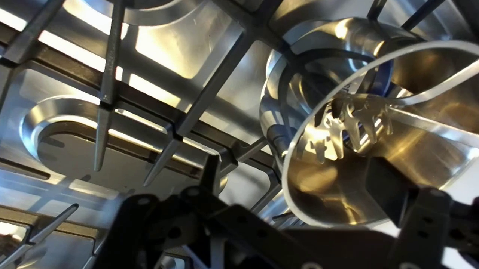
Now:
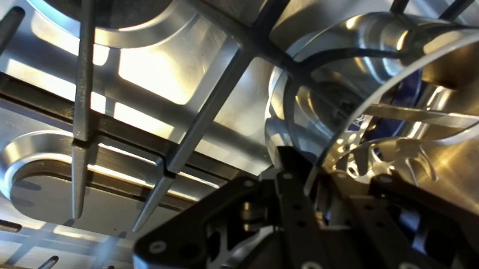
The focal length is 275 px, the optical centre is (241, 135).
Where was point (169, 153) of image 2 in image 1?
[177, 120]
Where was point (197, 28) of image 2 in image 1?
[205, 11]
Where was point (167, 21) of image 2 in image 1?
[181, 4]
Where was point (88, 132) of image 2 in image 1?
[113, 97]
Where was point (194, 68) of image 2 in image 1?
[201, 47]
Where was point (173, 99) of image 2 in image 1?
[182, 74]
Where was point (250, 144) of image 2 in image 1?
[246, 118]
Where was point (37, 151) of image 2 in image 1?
[60, 113]
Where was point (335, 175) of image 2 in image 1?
moved
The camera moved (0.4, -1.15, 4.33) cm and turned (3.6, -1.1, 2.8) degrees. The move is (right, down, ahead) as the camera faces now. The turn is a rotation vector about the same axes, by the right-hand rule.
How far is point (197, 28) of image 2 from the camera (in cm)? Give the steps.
Match in image 1: (205, 11)
Lens distortion: small
With the camera's turn undone = (205, 11) rotated by (-3.6, 1.1, -2.8) degrees = (206, 33)
Shift in x = 206 - 197 = 9 px, too small to triangulate
Depth: about 25.6 cm
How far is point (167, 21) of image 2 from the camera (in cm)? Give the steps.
Match in image 1: (181, 4)
Lens distortion: small
With the camera's turn undone = (181, 4) rotated by (-3.6, 1.1, -2.8) degrees = (182, 28)
Shift in x = 182 - 167 = 15 px
Pixels from centre = 182 - 241 = -59 px
Depth = (focal length * move right - pixels from centre * move ahead) / shift = (275 * 0.4 - (-59) * 4.33) / 15 = (110 - (-255.47)) / 15 = 365.47 / 15 = 24.4 cm
